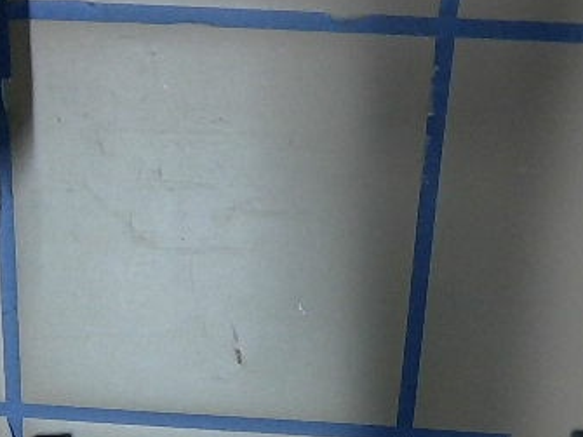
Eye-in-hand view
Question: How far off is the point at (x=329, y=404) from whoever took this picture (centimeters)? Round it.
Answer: Depth: 48 centimeters.

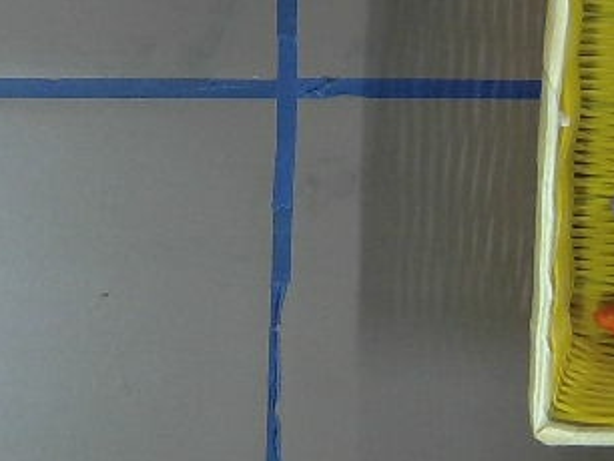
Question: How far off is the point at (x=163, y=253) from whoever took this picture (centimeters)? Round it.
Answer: Depth: 49 centimeters.

